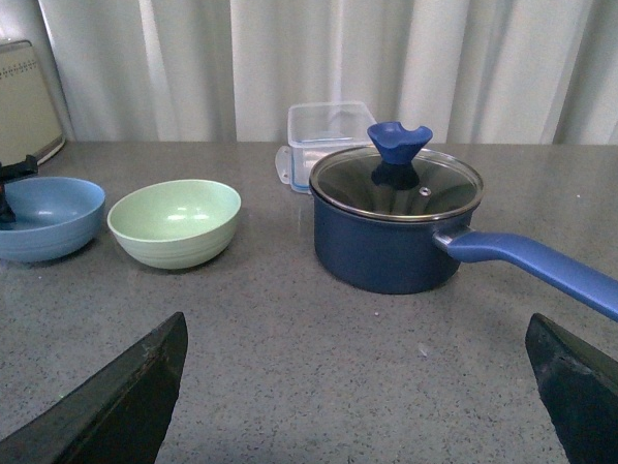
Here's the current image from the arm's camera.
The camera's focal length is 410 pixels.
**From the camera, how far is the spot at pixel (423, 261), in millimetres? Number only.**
373

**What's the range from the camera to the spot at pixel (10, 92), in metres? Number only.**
0.63

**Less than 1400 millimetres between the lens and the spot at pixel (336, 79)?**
yep

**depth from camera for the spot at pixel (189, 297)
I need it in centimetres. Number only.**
39

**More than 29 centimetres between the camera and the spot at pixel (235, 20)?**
yep

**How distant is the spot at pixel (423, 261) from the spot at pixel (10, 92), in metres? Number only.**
0.66

